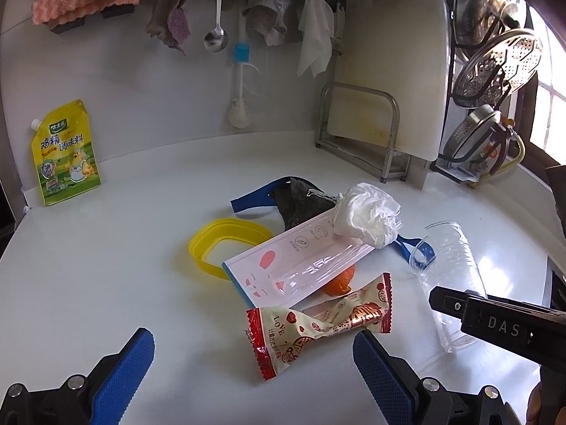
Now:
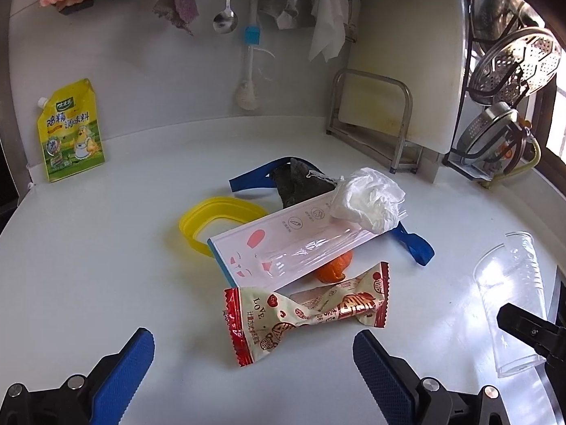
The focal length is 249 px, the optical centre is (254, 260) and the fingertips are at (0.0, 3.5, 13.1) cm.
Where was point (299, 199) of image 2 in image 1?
[302, 218]
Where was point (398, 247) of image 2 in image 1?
[397, 257]
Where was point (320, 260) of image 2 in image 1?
[328, 275]
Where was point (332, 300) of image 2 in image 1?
[342, 312]
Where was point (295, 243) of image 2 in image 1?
[304, 262]
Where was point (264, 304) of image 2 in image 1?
[284, 321]
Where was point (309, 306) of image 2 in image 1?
[321, 319]
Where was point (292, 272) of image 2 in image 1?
[304, 289]
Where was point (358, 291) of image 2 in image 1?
[364, 302]
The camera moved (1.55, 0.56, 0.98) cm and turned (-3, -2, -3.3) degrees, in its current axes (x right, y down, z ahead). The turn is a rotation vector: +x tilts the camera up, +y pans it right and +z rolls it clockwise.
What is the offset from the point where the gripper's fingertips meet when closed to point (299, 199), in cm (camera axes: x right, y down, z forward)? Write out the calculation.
Same point in image 1: (302, 218)
Lens distortion: small
Corrected for the turn = (302, 218) rotated by (3, 2, 3.3) degrees = (314, 207)
Shift in x = 314 - 299 = 15 px
Pixels from centre = 314 - 254 = 60 px
Depth = (focal length × move right - pixels from centre × move ahead) / shift = (249 × 1.55 - 60 × 0.98) / 15 = (385.95 - 58.8) / 15 = 327.15 / 15 = 21.8 cm
Right of the camera ≈ 4.1 cm
Down from the camera ≈ -5.6 cm
From the fingertips = (right, down, depth) - fingertips = (4.1, -5.6, 21.8) - (0.0, 3.5, 13.1) = (4.1, -9.1, 8.7) cm
Would closing now pinch that exact spot? no
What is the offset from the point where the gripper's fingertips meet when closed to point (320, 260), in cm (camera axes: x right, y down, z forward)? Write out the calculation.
Same point in image 1: (328, 275)
Lens distortion: small
Corrected for the turn = (328, 275) rotated by (3, 2, 3.3) degrees = (337, 267)
Shift in x = 337 - 320 = 17 px
Pixels from centre = 337 - 254 = 83 px
Depth = (focal length × move right - pixels from centre × move ahead) / shift = (249 × 1.55 - 83 × 0.98) / 17 = (385.95 - 81.34) / 17 = 304.61 / 17 = 17.9 cm
Right of the camera ≈ 4.9 cm
Down from the camera ≈ 0.0 cm
From the fingertips = (right, down, depth) - fingertips = (4.9, 0.0, 17.9) - (0.0, 3.5, 13.1) = (4.9, -3.5, 4.8) cm
Would closing now pinch that exact spot? no
